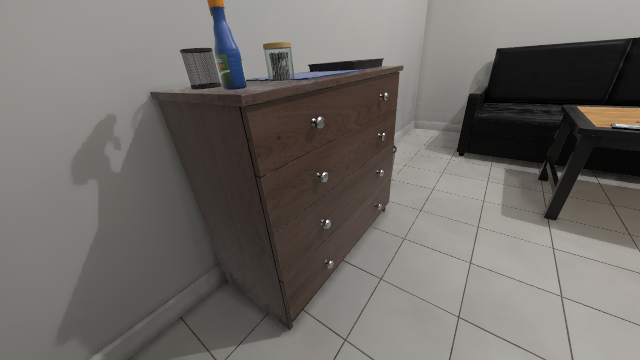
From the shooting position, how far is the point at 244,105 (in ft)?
1.455

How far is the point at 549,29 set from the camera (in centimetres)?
197.2

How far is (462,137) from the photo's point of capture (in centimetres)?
197.9

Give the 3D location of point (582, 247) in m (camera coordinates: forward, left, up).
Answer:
(1.075, -1.235, -0.318)

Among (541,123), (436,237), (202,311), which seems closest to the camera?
(202,311)

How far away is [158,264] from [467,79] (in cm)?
303.6

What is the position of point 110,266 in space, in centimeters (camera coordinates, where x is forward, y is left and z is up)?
(70.3, 64.4, -26.6)

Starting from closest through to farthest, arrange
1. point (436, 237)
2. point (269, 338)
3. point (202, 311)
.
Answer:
point (269, 338)
point (202, 311)
point (436, 237)

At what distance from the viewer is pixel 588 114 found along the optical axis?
3.995 feet

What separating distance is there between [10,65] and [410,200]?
1.673m

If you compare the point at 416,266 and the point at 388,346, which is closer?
the point at 388,346

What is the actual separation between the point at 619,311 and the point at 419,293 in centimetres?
67.1

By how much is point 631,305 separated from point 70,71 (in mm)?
1893

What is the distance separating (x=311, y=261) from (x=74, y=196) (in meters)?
0.696

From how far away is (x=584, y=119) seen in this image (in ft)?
3.762

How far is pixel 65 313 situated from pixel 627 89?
3.394 m

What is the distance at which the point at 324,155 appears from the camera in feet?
2.371

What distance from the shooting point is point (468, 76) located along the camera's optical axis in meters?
2.434

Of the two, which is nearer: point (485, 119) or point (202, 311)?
point (202, 311)

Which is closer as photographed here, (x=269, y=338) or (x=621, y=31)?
(x=269, y=338)

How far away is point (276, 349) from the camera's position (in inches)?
30.88

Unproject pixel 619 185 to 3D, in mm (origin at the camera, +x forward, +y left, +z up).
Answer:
(1501, -1966, -36)

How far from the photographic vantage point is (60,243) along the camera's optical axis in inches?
23.77
